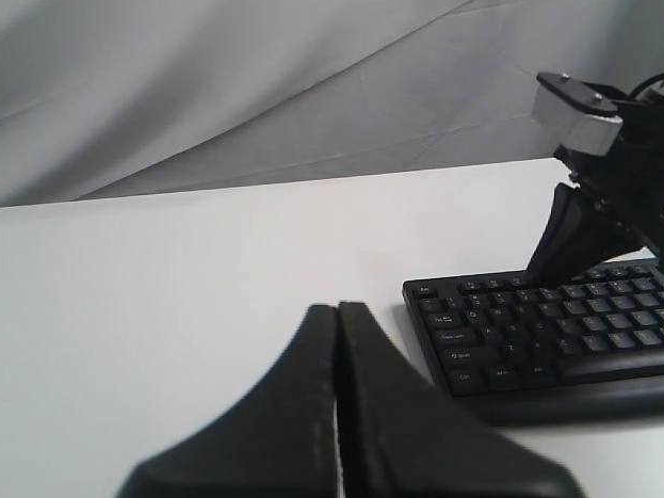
am i right that pixel [46, 344] is further from camera than pixel [411, 44]
Reply YES or NO.
Answer:
NO
Which sits further from the lens, pixel [474, 13] or pixel [586, 289]?
Answer:
pixel [474, 13]
What's the distance between pixel [324, 254] and pixel [411, 44]? Give it in centimetres. Number only.
Answer:
55.6
What's the depth to pixel [358, 218]? Give it in centimetres. Number only.
Answer:
56.2
